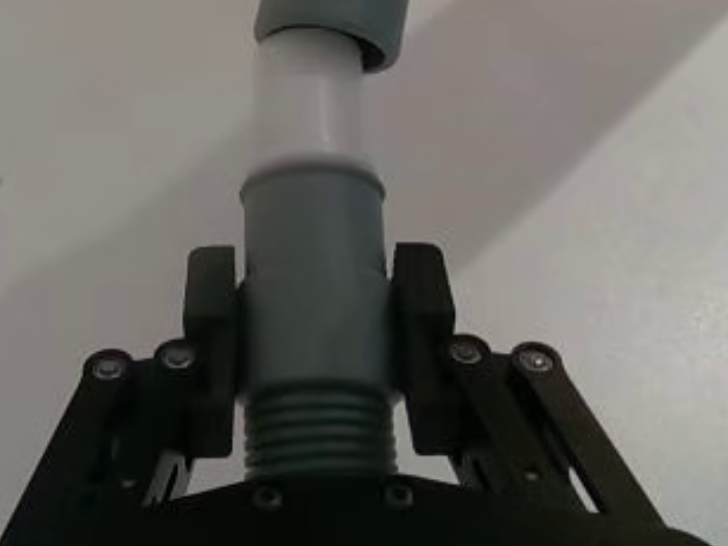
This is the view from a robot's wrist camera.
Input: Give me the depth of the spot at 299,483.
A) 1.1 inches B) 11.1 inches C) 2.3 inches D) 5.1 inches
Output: D
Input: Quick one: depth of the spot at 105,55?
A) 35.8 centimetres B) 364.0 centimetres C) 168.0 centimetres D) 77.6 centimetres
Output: A
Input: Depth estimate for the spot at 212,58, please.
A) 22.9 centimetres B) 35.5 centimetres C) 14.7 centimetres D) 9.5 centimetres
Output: B
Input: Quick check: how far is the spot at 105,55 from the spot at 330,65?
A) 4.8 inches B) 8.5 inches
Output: B
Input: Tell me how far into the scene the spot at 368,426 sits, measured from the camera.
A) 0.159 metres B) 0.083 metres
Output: A
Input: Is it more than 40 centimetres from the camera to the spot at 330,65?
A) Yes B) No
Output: B
